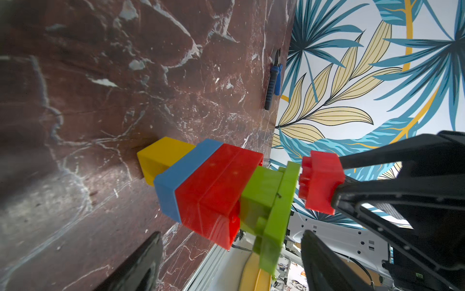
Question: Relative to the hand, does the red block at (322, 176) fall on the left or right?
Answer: right

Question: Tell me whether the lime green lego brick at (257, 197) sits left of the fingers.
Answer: no

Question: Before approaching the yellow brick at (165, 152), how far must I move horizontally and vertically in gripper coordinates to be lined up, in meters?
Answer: 0.057 m left, 0.020 m up

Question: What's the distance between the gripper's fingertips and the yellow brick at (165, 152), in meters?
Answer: approximately 0.084 m

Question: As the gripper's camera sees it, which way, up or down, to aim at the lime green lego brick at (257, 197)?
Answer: up

